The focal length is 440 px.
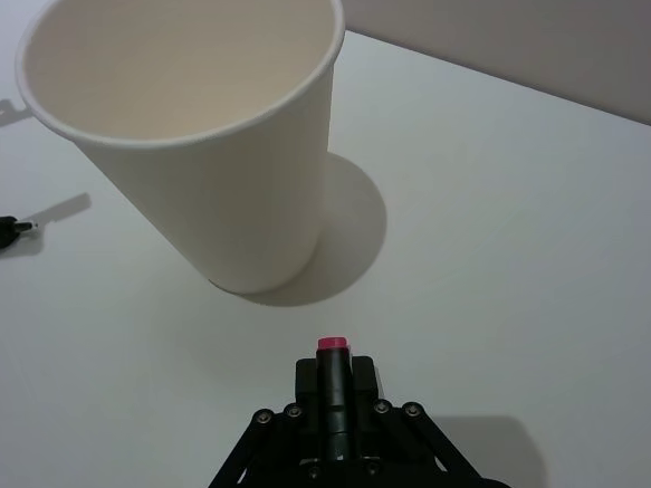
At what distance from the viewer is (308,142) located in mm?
126

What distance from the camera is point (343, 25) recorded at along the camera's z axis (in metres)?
0.117

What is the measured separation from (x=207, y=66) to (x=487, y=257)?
0.484 ft

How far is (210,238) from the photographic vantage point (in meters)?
0.142

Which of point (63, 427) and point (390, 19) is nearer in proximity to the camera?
point (63, 427)

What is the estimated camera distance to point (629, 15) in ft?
0.681

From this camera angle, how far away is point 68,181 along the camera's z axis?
0.238m

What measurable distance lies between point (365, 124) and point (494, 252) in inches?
4.07

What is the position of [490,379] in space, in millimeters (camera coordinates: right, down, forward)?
(70, 57, 185)

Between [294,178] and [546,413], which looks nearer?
[294,178]

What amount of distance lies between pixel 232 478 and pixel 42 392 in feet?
0.402

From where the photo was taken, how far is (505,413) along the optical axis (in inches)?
7.01

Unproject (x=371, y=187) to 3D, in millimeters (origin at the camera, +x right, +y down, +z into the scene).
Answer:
(24, -30, 230)

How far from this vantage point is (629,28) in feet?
0.694

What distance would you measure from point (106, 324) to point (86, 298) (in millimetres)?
17

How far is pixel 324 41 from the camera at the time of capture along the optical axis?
131 millimetres

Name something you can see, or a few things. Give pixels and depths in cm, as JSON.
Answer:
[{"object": "red-tipped pen", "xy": [328, 346], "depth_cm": 16.3}]

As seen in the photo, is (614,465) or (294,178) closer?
(294,178)
